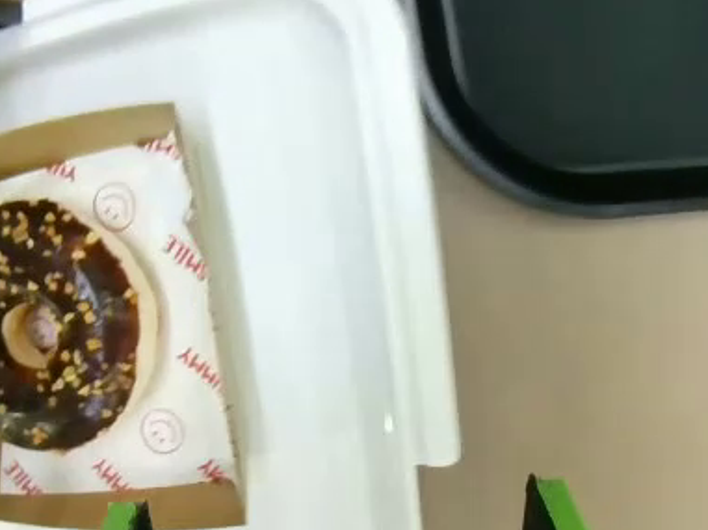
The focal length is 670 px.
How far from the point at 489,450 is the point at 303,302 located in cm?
8.8

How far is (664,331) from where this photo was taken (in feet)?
0.740

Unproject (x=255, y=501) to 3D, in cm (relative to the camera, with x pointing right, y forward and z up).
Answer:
(-3.8, 25.1, -9.2)

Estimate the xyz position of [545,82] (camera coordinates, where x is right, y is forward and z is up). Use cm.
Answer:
(6.5, 21.7, 6.2)

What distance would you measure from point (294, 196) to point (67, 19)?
10.3 centimetres

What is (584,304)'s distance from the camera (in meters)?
0.228

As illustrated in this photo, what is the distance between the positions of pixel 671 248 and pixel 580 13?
86 millimetres

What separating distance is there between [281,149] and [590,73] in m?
0.109

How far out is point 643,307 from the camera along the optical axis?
22.5 centimetres

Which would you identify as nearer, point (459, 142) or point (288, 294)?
point (459, 142)

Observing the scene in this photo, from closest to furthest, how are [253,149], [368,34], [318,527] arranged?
[368,34] < [253,149] < [318,527]

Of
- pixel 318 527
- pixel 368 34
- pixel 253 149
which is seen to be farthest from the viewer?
pixel 318 527

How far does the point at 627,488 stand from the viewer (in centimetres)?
23.5

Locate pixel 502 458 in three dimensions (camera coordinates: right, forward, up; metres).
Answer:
(0.056, 0.239, -0.071)

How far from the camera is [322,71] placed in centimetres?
21.9

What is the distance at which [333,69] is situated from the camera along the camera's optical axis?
0.218 metres

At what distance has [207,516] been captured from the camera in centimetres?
22.5

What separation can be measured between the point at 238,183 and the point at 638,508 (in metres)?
0.195

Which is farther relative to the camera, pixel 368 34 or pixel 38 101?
pixel 38 101

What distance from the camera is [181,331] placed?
0.242 m

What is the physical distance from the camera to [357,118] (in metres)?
0.219

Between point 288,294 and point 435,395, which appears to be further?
point 288,294

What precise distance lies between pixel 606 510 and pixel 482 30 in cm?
18.2
